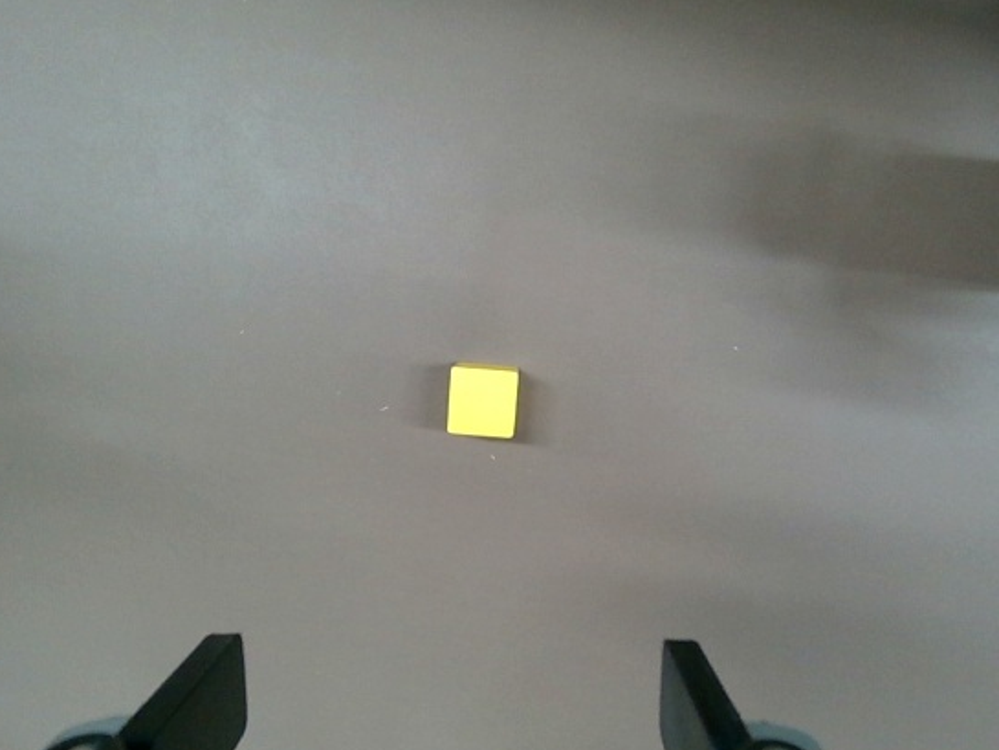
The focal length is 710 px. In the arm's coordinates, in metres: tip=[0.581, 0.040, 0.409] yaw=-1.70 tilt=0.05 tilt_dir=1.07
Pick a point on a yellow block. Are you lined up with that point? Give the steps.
Yellow block: pixel (483, 402)
Going straight down, the gripper lands at: (509, 431)
Gap right in the image ≈ -0.019 m
Gap up in the image ≈ 0.022 m
Image right, in the arm's axes = (cos(yaw), sin(yaw)) = (cos(-1.70), sin(-1.70)) = (-0.129, -0.992)
Image up, in the arm's axes = (-sin(yaw), cos(yaw)) = (0.992, -0.129)
Move = gap right * image right + gap up * image up = -0.019 * (-0.129, -0.992) + 0.022 * (0.992, -0.129) = (0.024, 0.016) m
Target = tip + move = (0.581, 0.040) + (0.024, 0.016) = (0.605, 0.056) m
Distance to move = sqrt(0.024^2 + 0.016^2) = 0.029 m
Lined up (within 0.02 m)? 0.029 >= 0.02, so no
